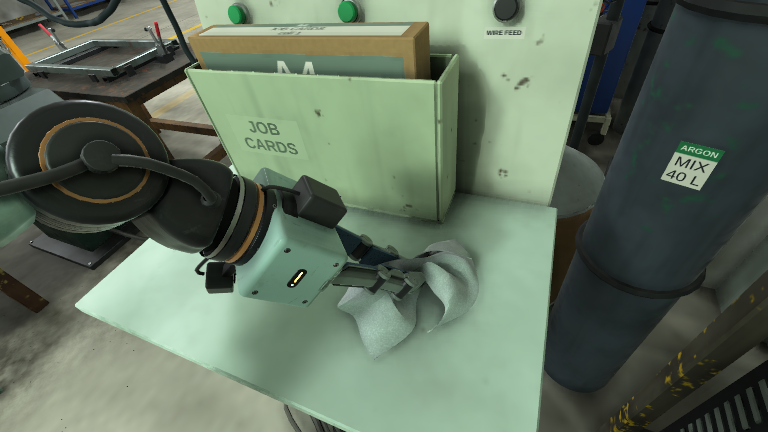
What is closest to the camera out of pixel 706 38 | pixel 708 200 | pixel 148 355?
pixel 706 38

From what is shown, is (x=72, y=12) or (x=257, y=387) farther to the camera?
(x=72, y=12)

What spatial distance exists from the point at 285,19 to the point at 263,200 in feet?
1.180

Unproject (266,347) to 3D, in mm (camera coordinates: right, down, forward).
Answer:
(-127, 142, 375)

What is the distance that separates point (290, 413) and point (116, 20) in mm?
7980

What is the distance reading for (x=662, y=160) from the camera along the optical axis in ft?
1.758

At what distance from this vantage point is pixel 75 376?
131.8 centimetres

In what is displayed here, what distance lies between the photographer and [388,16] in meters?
0.428

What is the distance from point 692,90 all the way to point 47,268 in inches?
99.84

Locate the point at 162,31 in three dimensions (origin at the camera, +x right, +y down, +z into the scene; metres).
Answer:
(-3.315, -2.762, 5.184)

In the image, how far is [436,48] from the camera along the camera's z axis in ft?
1.397

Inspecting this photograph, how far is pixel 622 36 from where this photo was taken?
1597mm

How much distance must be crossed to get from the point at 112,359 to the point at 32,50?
6655 millimetres

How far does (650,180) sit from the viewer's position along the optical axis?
1.854 ft

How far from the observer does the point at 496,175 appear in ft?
1.580

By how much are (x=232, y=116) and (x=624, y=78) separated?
2535mm

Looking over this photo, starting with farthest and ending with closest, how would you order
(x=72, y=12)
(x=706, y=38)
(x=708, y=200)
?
1. (x=72, y=12)
2. (x=708, y=200)
3. (x=706, y=38)

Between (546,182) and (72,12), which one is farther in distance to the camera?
(72,12)

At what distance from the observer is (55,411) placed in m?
1.230

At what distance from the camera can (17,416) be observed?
4.047ft

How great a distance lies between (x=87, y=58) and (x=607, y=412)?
10.050 feet

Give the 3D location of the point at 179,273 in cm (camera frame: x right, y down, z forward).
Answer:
(-27.7, 7.8, 46.8)

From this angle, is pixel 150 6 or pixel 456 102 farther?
pixel 150 6
